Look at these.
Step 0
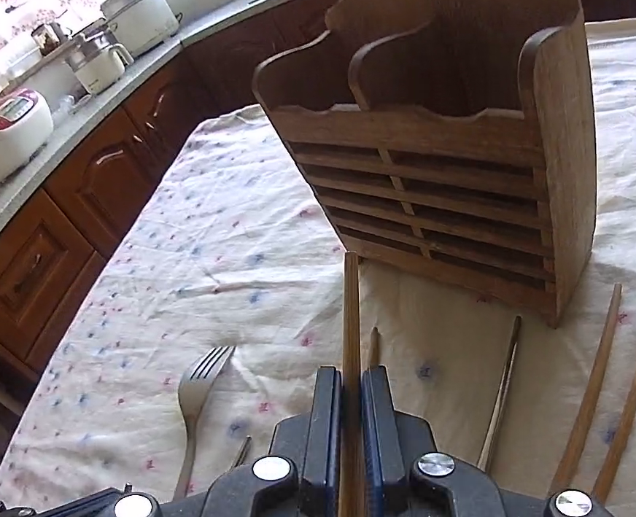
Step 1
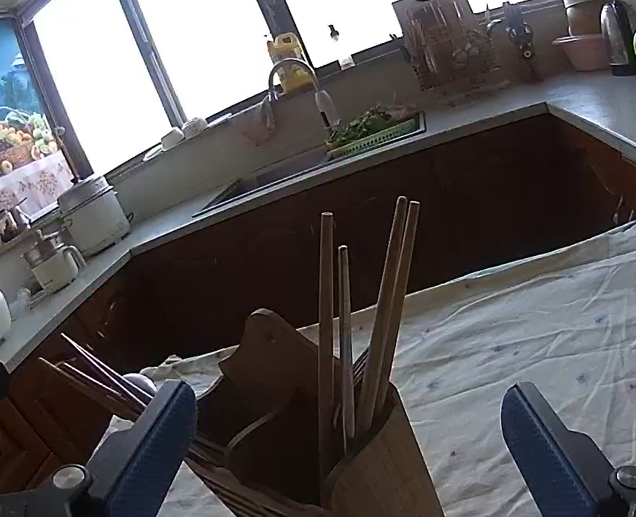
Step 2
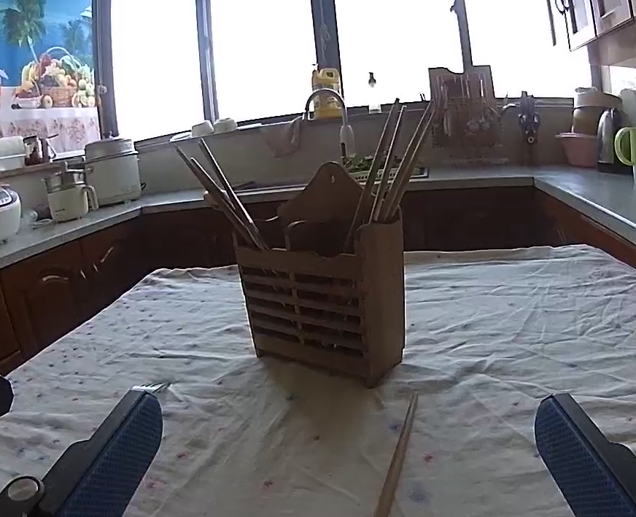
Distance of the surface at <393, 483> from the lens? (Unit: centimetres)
approx. 25.3cm
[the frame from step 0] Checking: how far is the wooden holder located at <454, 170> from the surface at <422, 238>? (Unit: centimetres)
approx. 5.6cm
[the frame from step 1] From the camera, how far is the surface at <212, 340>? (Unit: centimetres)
approx. 161.7cm
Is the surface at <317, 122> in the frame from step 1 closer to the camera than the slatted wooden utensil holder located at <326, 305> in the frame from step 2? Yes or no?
no
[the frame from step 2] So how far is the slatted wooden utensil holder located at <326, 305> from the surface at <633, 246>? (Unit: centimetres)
approx. 54.3cm
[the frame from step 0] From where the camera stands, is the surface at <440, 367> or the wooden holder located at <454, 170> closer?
the wooden holder located at <454, 170>
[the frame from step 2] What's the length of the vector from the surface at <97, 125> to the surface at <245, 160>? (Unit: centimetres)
approx. 101.7cm
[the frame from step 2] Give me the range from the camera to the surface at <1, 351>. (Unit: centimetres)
approx. 98.4cm
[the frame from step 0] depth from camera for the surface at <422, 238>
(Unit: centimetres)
approx. 21.9cm
